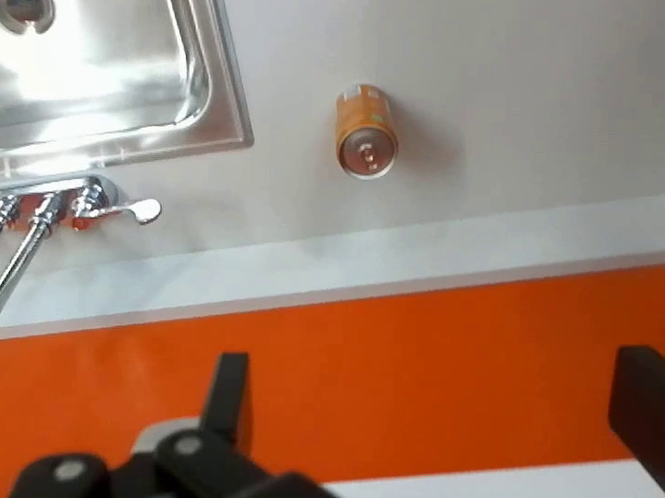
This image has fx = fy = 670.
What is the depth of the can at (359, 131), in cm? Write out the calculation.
Physical size ≈ 5.6 cm
Edges: (336, 131), (395, 131)
Size in pixels = 395 − 336 = 59 px
Depth = focal length × physical size ÷ size in pixels = 670 × 5.6 ÷ 59 = 63.6 cm
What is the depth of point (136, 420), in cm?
64.3
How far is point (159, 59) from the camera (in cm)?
73.8
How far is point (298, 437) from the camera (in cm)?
59.9
